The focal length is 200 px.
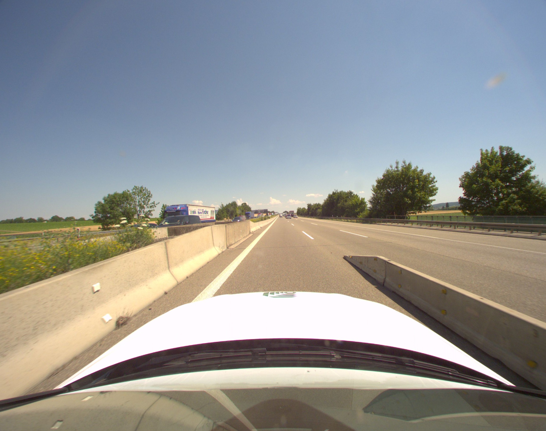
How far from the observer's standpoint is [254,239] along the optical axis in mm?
13112

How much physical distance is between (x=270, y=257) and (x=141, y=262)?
436 cm

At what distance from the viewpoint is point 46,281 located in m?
2.62

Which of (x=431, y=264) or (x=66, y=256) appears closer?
(x=66, y=256)

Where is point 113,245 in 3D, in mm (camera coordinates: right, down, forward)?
(-3066, 586, 3827)

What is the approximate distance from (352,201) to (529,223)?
3649cm

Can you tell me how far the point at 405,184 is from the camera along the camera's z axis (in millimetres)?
29585

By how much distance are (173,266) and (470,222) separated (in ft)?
63.4

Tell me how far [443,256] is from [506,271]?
1.94 metres

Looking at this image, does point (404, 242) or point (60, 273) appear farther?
point (404, 242)

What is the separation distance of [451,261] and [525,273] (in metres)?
1.50

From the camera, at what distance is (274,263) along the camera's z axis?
656cm

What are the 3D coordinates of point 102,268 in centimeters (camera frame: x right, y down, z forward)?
(-246, 75, 288)

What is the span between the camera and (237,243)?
1139cm

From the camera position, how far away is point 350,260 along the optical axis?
253 inches

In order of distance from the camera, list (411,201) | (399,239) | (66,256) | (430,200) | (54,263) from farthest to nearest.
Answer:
(411,201), (430,200), (399,239), (66,256), (54,263)

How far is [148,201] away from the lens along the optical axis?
128 feet

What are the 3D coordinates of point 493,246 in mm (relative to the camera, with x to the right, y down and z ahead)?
(9441, 1390, 8886)

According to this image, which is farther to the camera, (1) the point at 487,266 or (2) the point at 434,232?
(2) the point at 434,232

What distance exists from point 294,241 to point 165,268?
26.4 ft

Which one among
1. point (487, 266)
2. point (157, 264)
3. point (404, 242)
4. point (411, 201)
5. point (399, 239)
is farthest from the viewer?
point (411, 201)

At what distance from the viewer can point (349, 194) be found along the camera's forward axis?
54.2 m

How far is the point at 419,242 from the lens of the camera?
10744 millimetres
